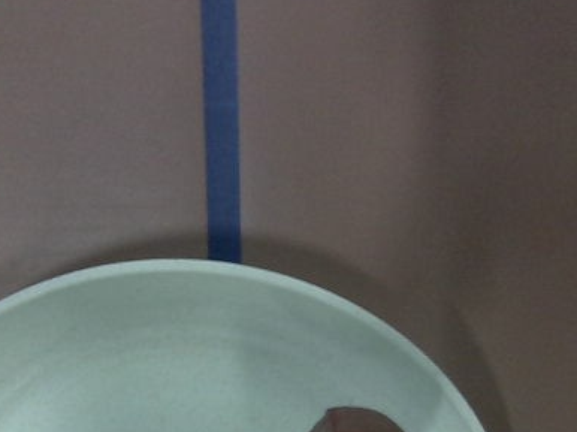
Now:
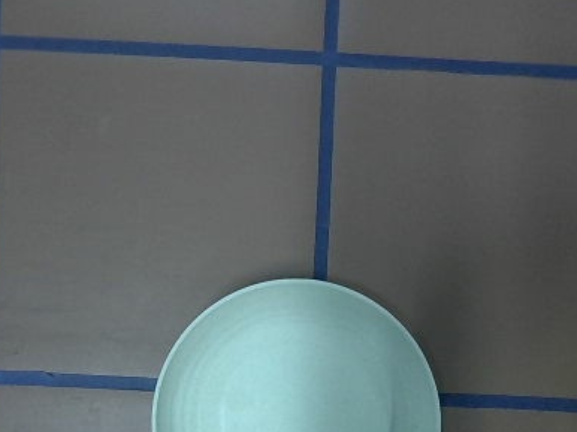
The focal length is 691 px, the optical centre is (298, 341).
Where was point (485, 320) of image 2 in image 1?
out of view
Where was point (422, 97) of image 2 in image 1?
out of view
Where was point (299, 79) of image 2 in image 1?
out of view
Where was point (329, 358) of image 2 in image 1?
[259, 427]
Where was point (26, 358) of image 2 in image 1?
out of view
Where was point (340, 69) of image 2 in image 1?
out of view
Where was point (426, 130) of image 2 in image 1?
out of view
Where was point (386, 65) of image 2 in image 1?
out of view
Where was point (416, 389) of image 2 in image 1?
out of view
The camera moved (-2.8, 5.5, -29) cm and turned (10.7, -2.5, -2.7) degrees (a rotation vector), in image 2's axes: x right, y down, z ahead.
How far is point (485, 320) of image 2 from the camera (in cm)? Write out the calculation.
In image 1: out of view, so can't triangulate
Depth by eye: about 50.4 cm
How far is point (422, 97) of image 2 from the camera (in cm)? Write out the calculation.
In image 1: out of view, so can't triangulate
Depth by eye: about 49.8 cm
